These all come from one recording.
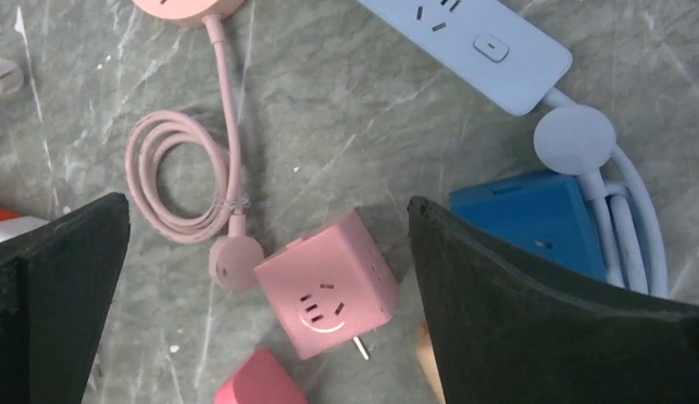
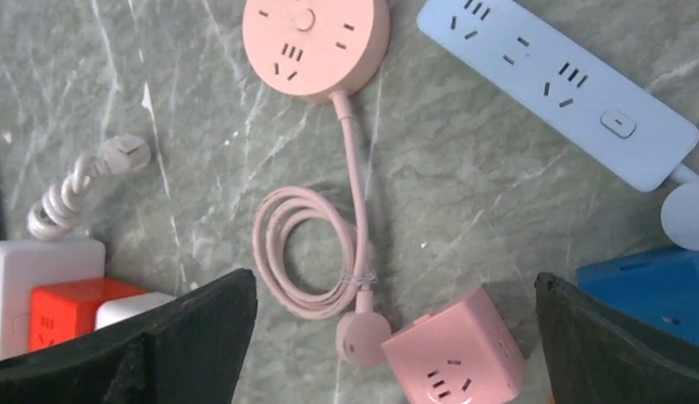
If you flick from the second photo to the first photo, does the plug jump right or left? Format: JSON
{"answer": "left"}
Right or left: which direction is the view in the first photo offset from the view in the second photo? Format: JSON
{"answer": "right"}
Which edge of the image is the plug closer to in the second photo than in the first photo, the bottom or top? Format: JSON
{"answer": "bottom"}
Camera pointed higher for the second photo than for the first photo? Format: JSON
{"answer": "yes"}
